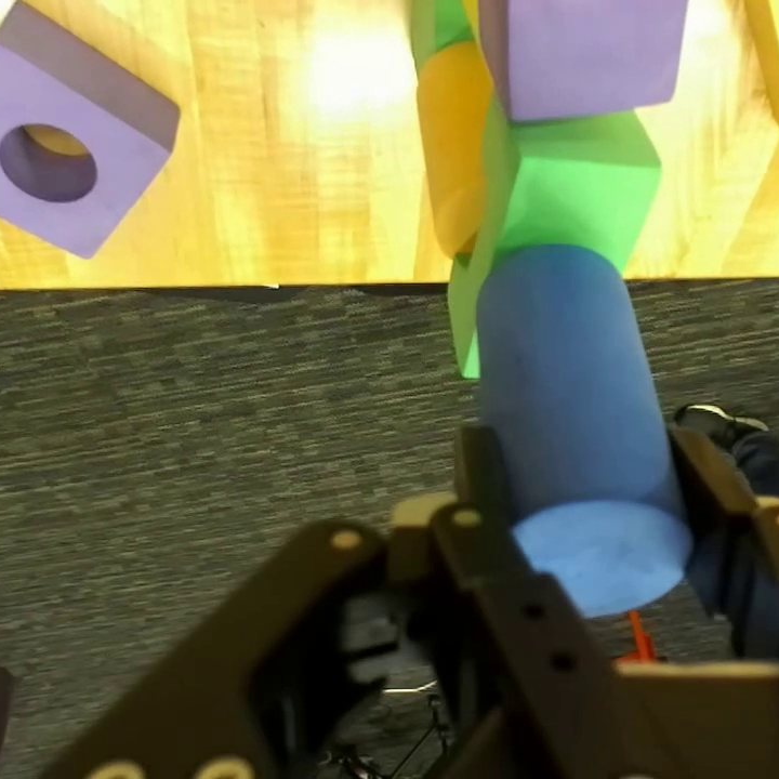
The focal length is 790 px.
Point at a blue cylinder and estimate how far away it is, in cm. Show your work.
Location: (569, 398)
Endpoints: (502, 450), (659, 407)
Size in the image = sqrt((659 - 502)**2 + (450 - 407)**2) = 163 px
Real size ~ 3.4 cm
Distance = focal length * real size / size in the image = 790 * 3.4 / 163 = 16.5 cm
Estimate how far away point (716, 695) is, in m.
0.090
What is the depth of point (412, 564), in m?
0.120
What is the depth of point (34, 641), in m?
3.178
